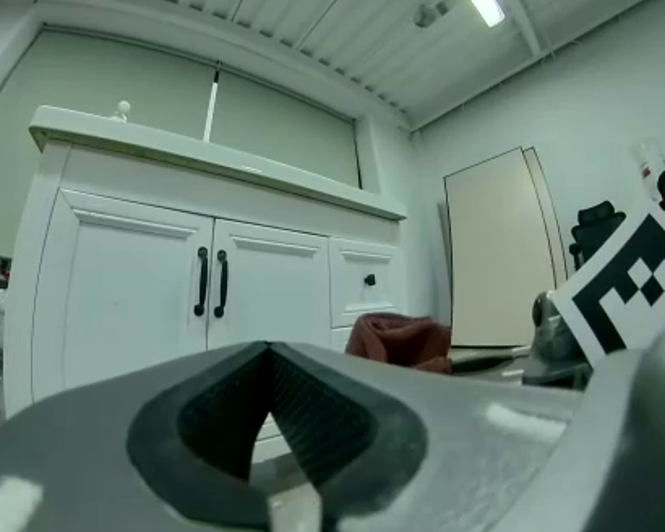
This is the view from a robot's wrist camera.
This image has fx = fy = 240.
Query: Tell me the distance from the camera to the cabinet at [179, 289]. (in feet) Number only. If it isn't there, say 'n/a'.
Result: 1.2
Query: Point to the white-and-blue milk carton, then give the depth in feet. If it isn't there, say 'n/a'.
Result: n/a
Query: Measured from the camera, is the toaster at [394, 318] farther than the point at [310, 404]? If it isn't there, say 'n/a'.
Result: n/a
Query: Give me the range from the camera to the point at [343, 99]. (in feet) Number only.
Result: 7.8
